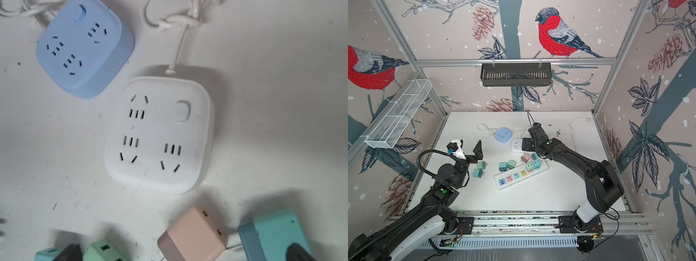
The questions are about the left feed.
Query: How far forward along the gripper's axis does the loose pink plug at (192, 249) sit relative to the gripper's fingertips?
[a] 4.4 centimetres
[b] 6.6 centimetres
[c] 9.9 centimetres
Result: [b]
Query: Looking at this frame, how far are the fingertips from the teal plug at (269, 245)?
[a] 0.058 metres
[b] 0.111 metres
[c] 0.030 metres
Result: [b]
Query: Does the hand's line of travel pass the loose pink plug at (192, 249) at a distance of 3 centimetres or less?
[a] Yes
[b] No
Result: [b]
